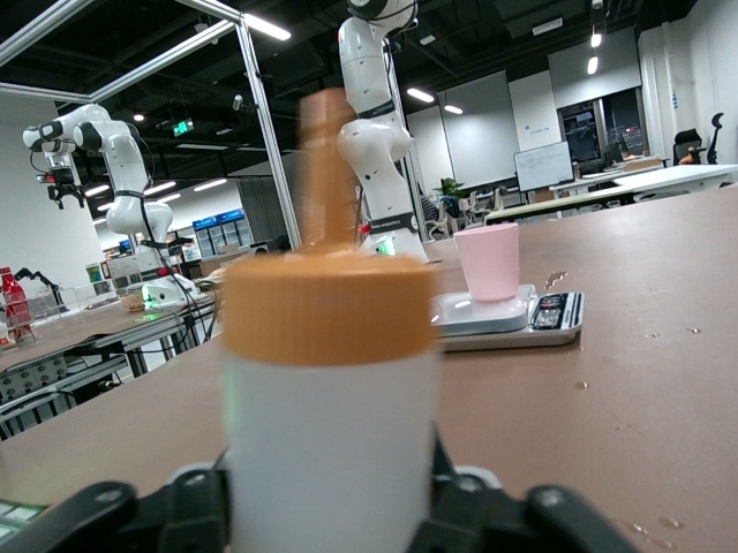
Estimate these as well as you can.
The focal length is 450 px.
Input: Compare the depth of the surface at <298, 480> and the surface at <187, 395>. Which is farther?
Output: The surface at <187, 395>
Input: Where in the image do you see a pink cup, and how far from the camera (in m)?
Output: <489, 260>, 0.508 meters
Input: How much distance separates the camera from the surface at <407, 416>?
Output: About 0.098 meters
